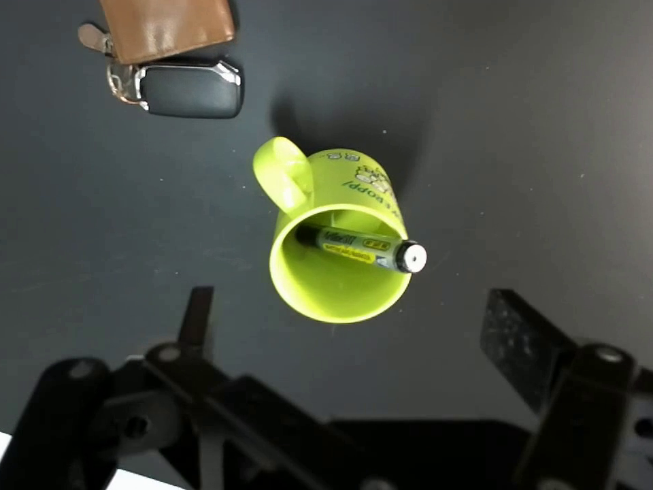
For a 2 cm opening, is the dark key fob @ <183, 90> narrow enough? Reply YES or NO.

NO

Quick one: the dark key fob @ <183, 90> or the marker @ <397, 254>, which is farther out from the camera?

dark key fob

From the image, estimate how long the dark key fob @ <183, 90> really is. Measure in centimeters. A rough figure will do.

7

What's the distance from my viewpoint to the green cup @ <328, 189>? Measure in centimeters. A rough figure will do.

30

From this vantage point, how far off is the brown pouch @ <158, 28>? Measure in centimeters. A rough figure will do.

31

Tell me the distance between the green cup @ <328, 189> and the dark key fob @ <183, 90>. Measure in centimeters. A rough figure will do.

13

